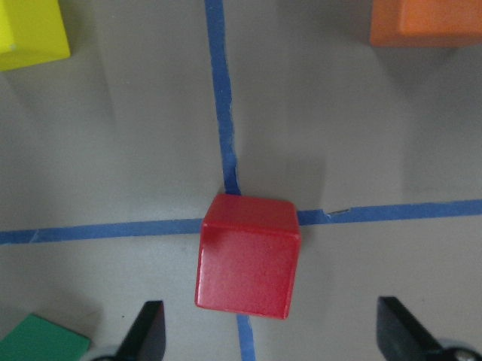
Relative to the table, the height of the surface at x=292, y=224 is 4cm.
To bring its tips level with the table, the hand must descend 7cm.
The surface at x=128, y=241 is 0cm above the table.
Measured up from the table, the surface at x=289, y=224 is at 4cm.
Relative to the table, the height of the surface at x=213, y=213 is 4cm.
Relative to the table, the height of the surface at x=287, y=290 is 5cm.
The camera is 21cm above the table.
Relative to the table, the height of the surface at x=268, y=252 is 5cm.
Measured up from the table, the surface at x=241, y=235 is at 5cm.
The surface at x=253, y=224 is 4cm above the table.
